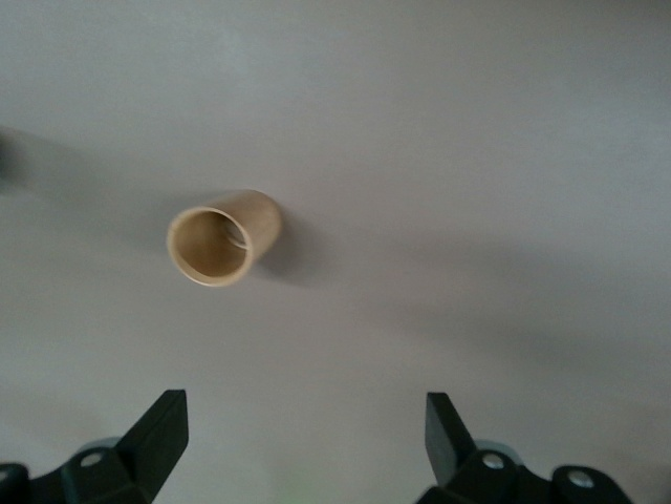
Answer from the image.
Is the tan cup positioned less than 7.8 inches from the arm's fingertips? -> No.
